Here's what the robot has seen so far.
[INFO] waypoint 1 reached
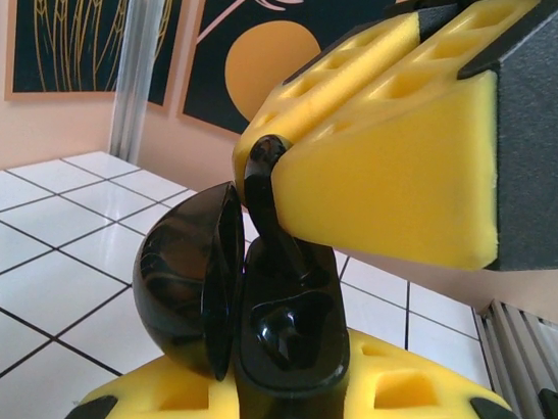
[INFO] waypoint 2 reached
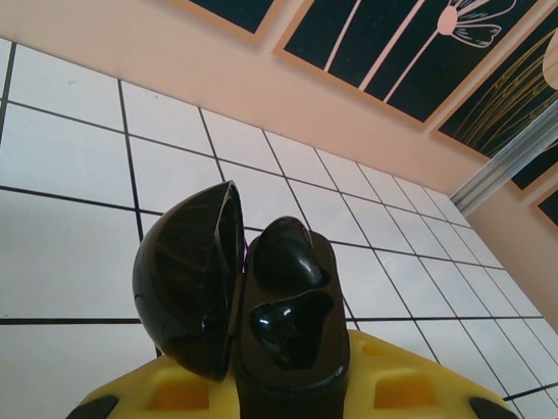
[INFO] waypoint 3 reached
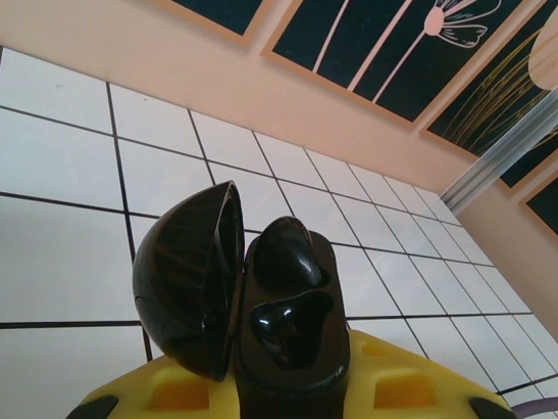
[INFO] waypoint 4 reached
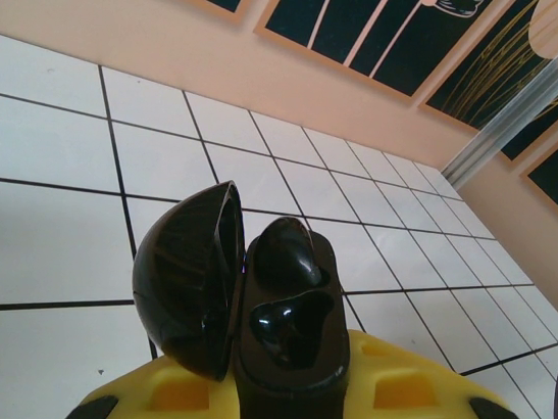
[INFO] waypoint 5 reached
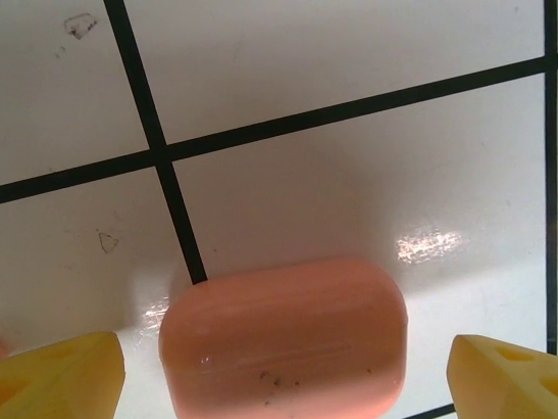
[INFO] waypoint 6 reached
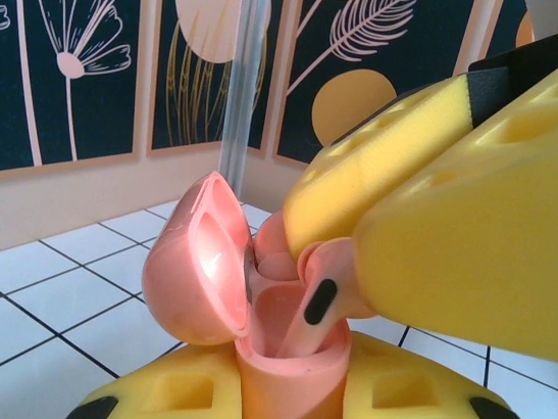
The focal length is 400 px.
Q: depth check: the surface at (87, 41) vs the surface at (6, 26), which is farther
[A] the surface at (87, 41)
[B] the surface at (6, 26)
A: A
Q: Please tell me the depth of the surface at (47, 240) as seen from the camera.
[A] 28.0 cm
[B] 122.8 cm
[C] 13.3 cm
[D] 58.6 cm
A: D
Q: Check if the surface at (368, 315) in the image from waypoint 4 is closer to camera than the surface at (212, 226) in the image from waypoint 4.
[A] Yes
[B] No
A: B
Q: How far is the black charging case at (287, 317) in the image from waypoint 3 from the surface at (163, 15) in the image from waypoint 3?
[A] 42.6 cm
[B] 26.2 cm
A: A
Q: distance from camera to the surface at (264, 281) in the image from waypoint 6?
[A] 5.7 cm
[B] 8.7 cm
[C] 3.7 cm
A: B
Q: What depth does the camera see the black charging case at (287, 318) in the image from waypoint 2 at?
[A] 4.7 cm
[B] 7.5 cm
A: B
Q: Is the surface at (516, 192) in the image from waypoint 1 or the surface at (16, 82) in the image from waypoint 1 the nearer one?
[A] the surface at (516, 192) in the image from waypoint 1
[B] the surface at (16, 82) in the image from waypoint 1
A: A
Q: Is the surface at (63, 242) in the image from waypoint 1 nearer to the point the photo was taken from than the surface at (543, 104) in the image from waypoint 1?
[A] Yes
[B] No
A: B
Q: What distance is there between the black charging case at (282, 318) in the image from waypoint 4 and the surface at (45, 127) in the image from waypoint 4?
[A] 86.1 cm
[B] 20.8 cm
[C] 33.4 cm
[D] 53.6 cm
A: C
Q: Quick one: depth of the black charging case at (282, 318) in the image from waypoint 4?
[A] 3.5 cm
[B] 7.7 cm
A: B
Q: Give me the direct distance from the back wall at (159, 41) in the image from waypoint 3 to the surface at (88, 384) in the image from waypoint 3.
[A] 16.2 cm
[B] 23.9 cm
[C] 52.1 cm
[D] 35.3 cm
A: D
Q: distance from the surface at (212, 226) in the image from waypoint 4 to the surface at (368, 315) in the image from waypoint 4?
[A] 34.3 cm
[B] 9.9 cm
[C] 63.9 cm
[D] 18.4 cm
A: A
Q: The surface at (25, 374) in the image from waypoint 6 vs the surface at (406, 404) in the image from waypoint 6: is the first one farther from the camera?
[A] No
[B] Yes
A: B
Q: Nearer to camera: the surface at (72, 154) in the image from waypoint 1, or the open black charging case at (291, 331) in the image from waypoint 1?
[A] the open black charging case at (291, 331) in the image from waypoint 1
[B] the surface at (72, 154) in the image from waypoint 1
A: A
